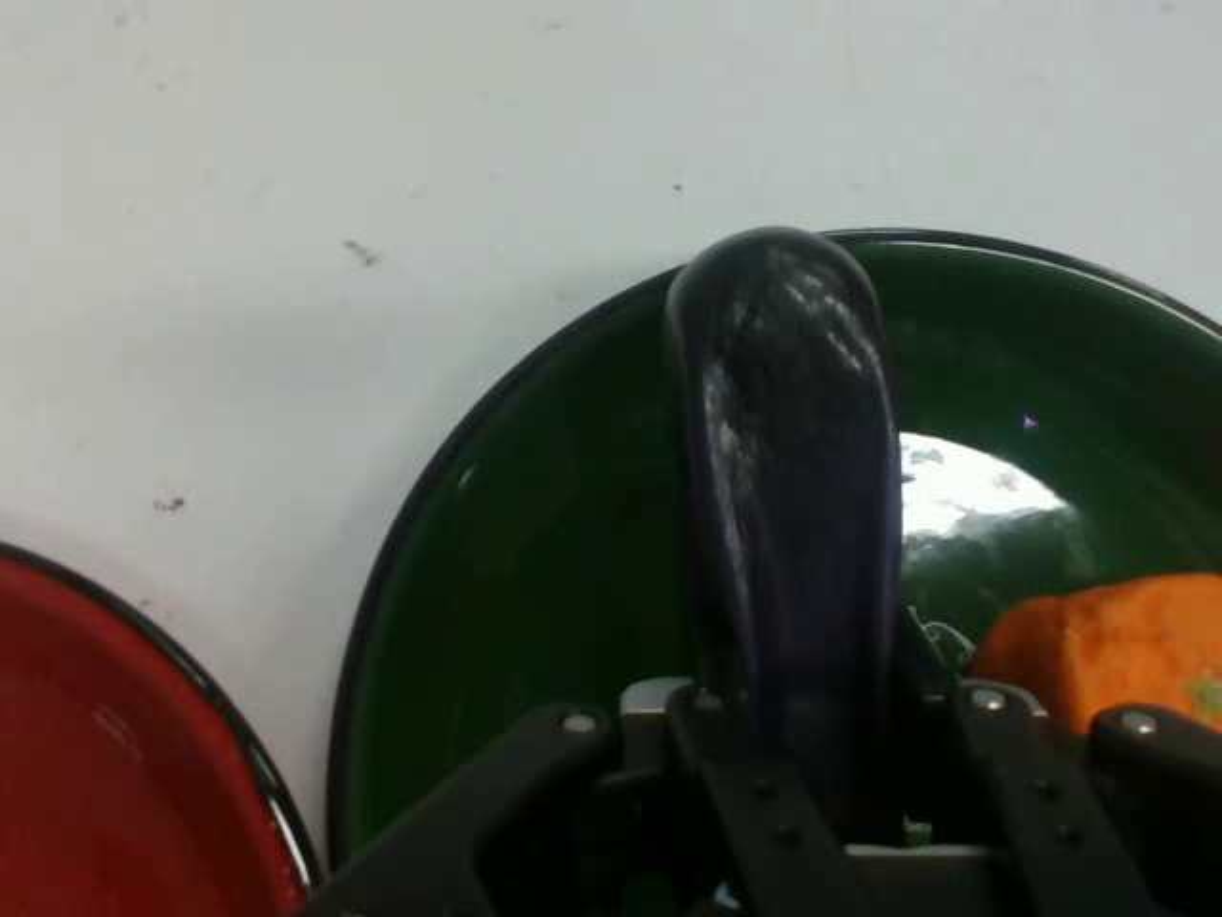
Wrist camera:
Weighing the green plate seen at (514,575) against the eggplant seen at (793,516) for camera distance, the nearer is the eggplant.
The segment joining the green plate seen at (514,575) and the eggplant seen at (793,516) has a length of 108 millimetres.
The maximum extent of the eggplant seen at (793,516) is roughly 79 millimetres.
The true width of the eggplant seen at (793,516) is 28 millimetres.
